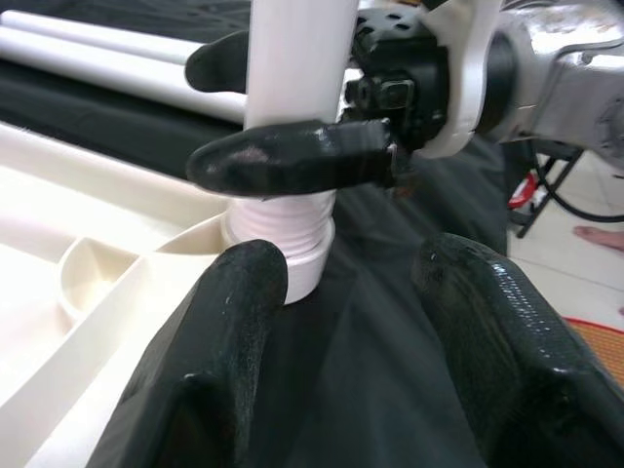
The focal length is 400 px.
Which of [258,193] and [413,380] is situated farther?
[413,380]

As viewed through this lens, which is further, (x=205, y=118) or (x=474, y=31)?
(x=205, y=118)

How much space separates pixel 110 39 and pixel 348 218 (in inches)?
9.28

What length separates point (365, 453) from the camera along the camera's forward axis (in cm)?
14.3

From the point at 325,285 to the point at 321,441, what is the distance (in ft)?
0.25

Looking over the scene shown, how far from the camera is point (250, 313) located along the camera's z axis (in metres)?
0.07

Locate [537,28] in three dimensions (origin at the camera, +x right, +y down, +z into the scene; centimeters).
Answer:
(9.0, -8.4, 16.1)

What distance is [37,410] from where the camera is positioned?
0.376ft

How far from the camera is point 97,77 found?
27.6 cm

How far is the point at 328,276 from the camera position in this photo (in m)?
0.20

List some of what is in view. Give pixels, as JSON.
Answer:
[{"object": "black stand", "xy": [546, 186]}]

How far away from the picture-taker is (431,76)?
15.1cm

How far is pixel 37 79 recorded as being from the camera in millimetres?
290

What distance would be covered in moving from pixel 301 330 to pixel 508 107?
0.13 m

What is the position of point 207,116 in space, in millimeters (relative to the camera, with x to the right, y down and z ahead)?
(-79, -84, 282)

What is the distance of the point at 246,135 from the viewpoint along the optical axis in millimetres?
130

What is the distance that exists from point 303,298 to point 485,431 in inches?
5.12

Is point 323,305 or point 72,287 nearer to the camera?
point 72,287
